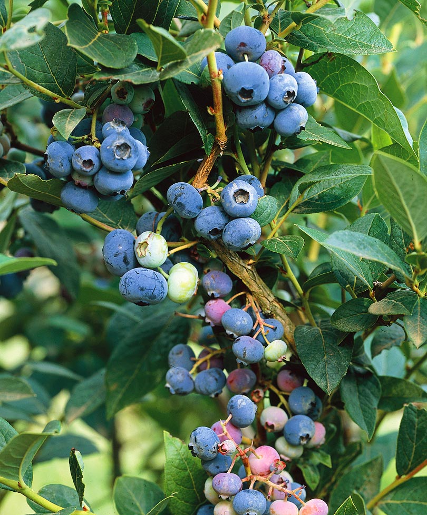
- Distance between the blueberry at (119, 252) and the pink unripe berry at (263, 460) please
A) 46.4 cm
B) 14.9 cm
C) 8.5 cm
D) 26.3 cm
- C)
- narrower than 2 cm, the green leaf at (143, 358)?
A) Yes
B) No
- B)
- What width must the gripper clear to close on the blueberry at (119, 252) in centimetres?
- 1.1 cm
